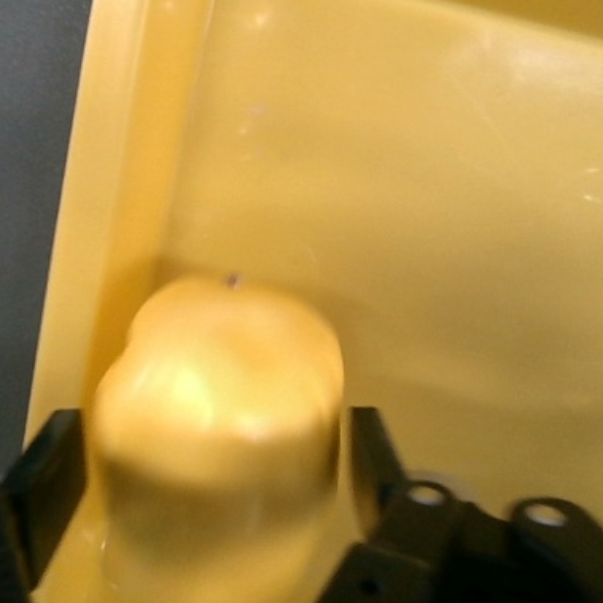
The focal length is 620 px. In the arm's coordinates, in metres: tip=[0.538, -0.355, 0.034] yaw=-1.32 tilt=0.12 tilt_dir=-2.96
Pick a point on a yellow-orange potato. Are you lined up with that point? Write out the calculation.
Yellow-orange potato: pixel (221, 395)
Spot straight below the gripper: (217, 461)
Offset right in the picture ≈ 0.003 m
Offset up in the picture ≈ 0.028 m
Picture right, in the arm's axes = (cos(yaw), sin(yaw)) = (cos(-1.32), sin(-1.32)) = (0.248, -0.969)
Picture up, in the arm's axes = (-sin(yaw), cos(yaw)) = (0.969, 0.248)
Move = offset right × picture right + offset up × picture up = 0.003 × (0.248, -0.969) + 0.028 × (0.969, 0.248) = (0.028, 0.004) m
Goal = tip + move = (0.538, -0.355) + (0.028, 0.004) = (0.566, -0.351) m
Length of the move = √(0.028² + 0.004²) = 0.028 m
Lined up (within 0.02 m)? 0.028 ≥ 0.02, so no
